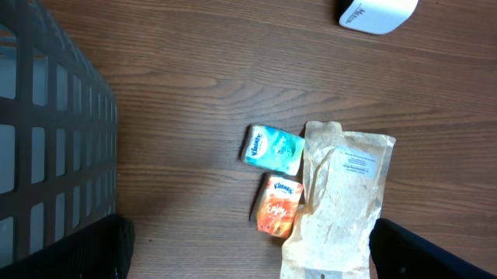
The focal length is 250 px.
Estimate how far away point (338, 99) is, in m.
0.38
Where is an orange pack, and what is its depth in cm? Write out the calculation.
Location: (276, 204)
Edge pixels: (268, 233), (285, 179)
Apparent span = sqrt((285 - 268)**2 + (233 - 179)**2) = 57 px
Physical span ~ 7.5 cm
Depth = focal length * physical span / apparent span = 250 * 7.5 / 57 = 32.9 cm
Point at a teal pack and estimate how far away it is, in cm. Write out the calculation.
Location: (275, 146)
Edge pixels: (247, 142), (300, 156)
Apparent span = sqrt((300 - 247)**2 + (156 - 142)**2) = 55 px
Physical span ~ 7.4 cm
Depth = focal length * physical span / apparent span = 250 * 7.4 / 55 = 33.6 cm
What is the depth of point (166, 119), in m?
0.33
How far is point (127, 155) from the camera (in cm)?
31.9
